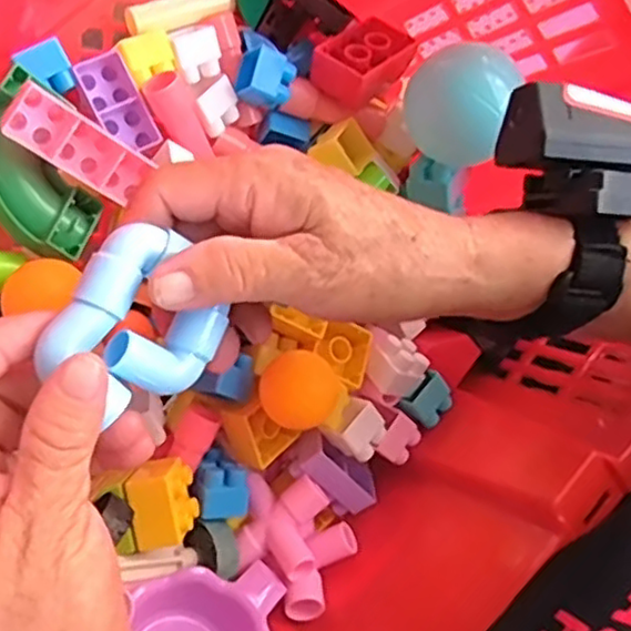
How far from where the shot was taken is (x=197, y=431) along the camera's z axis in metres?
0.35

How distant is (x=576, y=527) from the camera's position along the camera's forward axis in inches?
12.39

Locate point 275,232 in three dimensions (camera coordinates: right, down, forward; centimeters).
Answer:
(-1.4, -2.8, 24.8)

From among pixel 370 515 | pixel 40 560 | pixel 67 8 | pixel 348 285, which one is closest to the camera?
pixel 40 560

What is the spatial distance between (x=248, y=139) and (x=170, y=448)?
0.16 metres

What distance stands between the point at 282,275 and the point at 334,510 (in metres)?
0.19

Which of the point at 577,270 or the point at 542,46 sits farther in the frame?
the point at 542,46

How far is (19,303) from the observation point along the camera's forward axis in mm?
299

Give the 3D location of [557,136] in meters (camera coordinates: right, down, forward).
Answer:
(0.084, -0.062, 0.258)

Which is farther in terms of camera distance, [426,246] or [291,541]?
[291,541]

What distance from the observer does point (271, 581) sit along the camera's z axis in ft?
1.14

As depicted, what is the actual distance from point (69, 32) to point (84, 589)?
10.29 inches

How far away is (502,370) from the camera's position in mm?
407

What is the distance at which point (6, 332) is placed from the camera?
0.23 metres

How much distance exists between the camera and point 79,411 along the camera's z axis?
216 millimetres

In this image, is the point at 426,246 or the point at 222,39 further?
the point at 222,39

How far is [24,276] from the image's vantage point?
307 millimetres

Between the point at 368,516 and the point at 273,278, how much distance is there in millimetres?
188

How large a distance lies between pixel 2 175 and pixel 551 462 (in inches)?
10.67

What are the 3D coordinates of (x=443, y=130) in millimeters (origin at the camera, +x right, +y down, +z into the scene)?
(61, -89, 353)

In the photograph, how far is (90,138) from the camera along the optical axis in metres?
0.32

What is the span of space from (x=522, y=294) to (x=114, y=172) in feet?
0.61

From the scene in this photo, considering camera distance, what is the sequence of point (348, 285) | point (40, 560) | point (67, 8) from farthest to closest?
point (67, 8)
point (348, 285)
point (40, 560)
